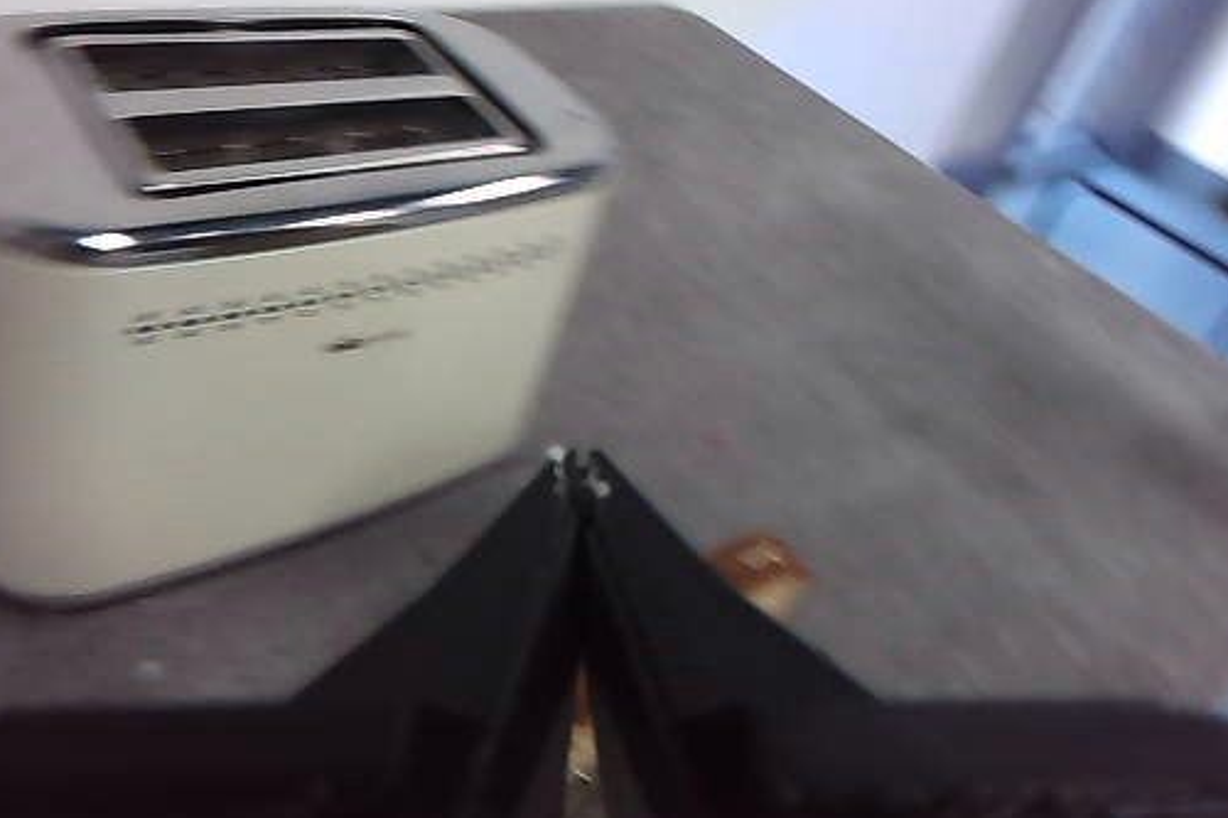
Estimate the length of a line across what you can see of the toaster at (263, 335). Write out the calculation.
True size ≈ 22.0 cm
Edges: (244, 10), (276, 544)
Size in the image = sqrt((276 - 244)^2 + (544 - 10)^2) = 535 px
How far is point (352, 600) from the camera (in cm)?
46.0
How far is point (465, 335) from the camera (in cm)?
44.0
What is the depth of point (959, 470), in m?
0.64
